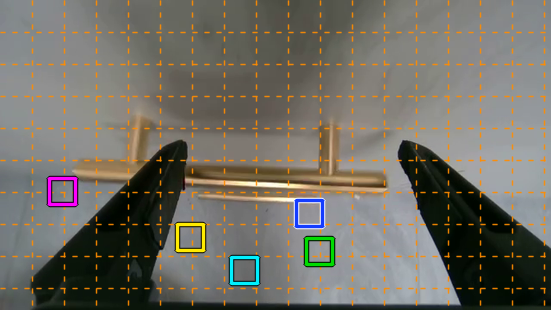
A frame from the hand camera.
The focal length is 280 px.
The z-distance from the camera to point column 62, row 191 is 0.533 meters.
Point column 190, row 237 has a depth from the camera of 0.511 meters.
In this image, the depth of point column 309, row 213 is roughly 0.510 meters.
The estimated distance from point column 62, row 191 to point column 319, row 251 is 0.495 meters.
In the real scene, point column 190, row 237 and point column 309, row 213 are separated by 0.220 meters, point to point.
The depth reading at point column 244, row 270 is 0.498 meters.
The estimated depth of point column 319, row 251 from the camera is 0.499 meters.
